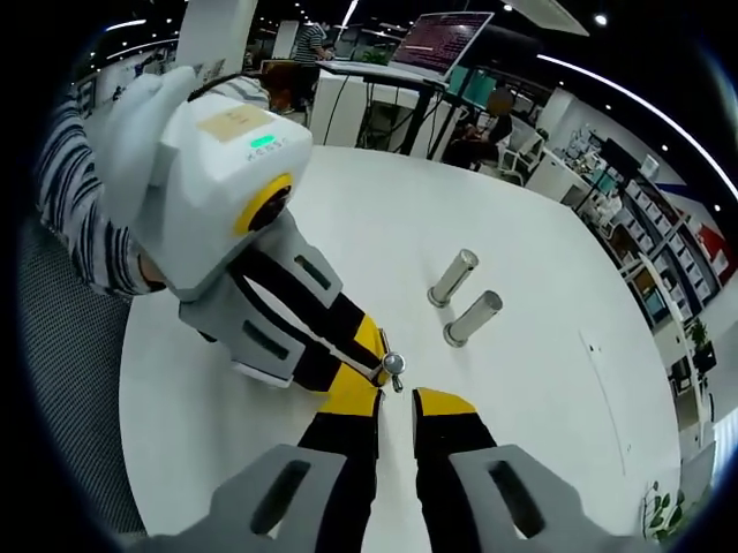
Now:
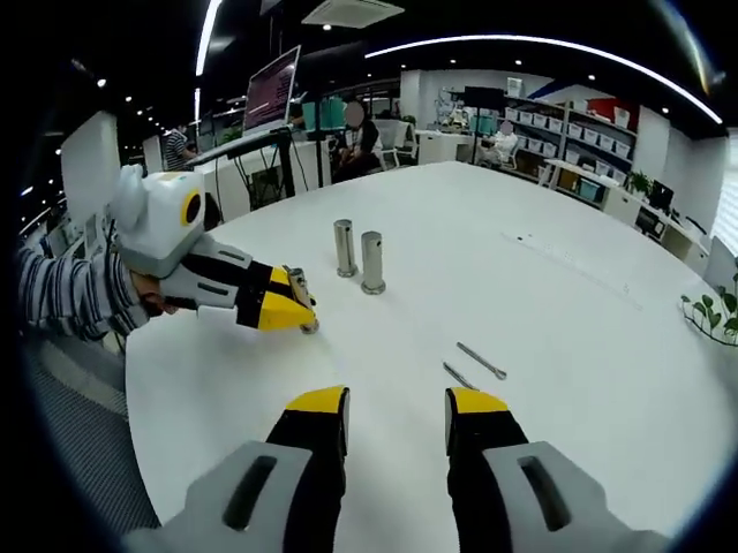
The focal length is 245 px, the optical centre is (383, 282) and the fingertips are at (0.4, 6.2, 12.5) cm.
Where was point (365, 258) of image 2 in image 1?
[470, 311]
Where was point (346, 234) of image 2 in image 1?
[465, 271]
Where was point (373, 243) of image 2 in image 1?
[488, 305]
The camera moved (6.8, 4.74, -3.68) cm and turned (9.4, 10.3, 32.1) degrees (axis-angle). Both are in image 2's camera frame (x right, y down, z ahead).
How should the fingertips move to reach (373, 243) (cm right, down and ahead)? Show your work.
In image 1: (488, 305)
Lens distortion: too large to triangulate
Depth by eye ≈ 22.5 cm
Right of the camera = (x - centre x) * depth / focal length = (373 - 383) * 22.5 / 245 = -0.9 cm
Down from the camera = (y - centre y) * depth / focal length = (243 - 282) * 22.5 / 245 = -3.6 cm
From the fingertips = (right, down, depth) - fingertips = (-0.9, -3.6, 22.5) - (0.4, 6.2, 12.5) = (-1.3, -9.8, 10.0) cm
Would the fingertips close on that exact spot? no
